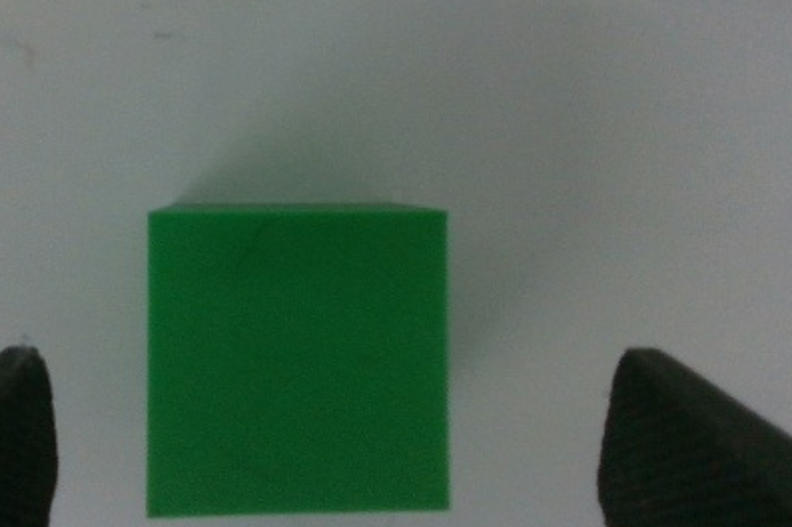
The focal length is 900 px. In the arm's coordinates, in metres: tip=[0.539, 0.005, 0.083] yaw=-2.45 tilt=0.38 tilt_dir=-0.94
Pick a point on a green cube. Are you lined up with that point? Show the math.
Green cube: pixel (300, 360)
Spot straight below the gripper: (317, 380)
Gap right in the picture ≈ -0.003 m
Gap up in the picture ≈ 0.003 m
Picture right, in the arm's axes = (cos(yaw), sin(yaw)) = (cos(-2.45), sin(-2.45)) = (-0.770, -0.638)
Picture up, in the arm's axes = (-sin(yaw), cos(yaw)) = (0.638, -0.770)
Move = gap right * picture right + gap up * picture up = -0.003 * (-0.770, -0.638) + 0.003 * (0.638, -0.770) = (0.004, 0.000) m
Target = tip + move = (0.539, 0.005) + (0.004, 0.000) = (0.543, 0.005) m
Distance to move = sqrt(0.004^2 + 0.000^2) = 0.004 m
Lined up (within 0.02 m)? 0.004 < 0.02, so yes
